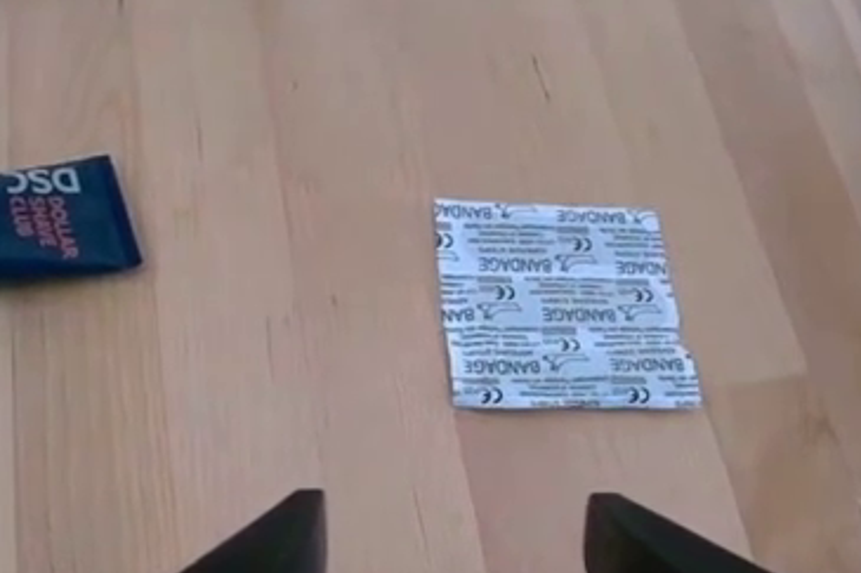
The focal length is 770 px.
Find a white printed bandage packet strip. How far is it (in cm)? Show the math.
Location: (562, 307)
Edges: (442, 304), (675, 304)
Span in pixels = 675 - 442 = 233 px
Physical span ~ 9.0 cm
Depth = focal length * physical span / span in pixels = 770 * 9.0 / 233 = 29.7 cm
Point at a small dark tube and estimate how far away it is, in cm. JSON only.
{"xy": [22, 225], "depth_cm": 24.7}
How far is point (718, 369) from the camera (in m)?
0.282
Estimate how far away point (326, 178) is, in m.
0.286
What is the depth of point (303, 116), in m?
0.294
